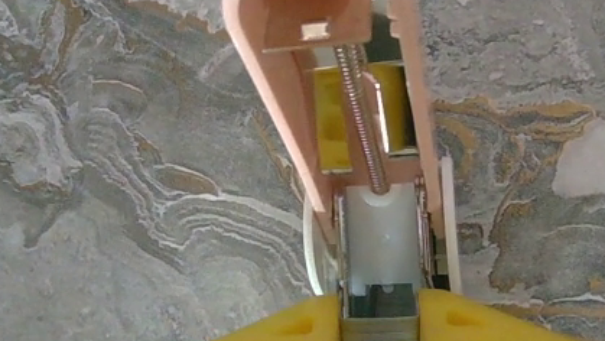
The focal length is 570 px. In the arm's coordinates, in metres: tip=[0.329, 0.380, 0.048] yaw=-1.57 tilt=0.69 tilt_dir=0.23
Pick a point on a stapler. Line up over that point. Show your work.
Stapler: pixel (331, 22)
Spot straight below the gripper: (380, 322)
Offset right in the image ≈ 0.001 m
Offset up in the image ≈ 0.039 m
Image right, in the arm's axes = (cos(yaw), sin(yaw)) = (cos(-1.57), sin(-1.57)) = (0.001, -1.000)
Image up, in the arm's axes = (-sin(yaw), cos(yaw)) = (1.000, 0.001)
Move = offset right · image right + offset up · image up = 0.001 · (0.001, -1.000) + 0.039 · (1.000, 0.001) = (0.039, -0.001) m
Goal = tip + move = (0.329, 0.380) + (0.039, -0.001) = (0.368, 0.379) m
Distance to move = √(0.039² + (-0.001)²) = 0.039 m
Lined up before the move (within 0.02 m)? 0.039 ≥ 0.02, so no
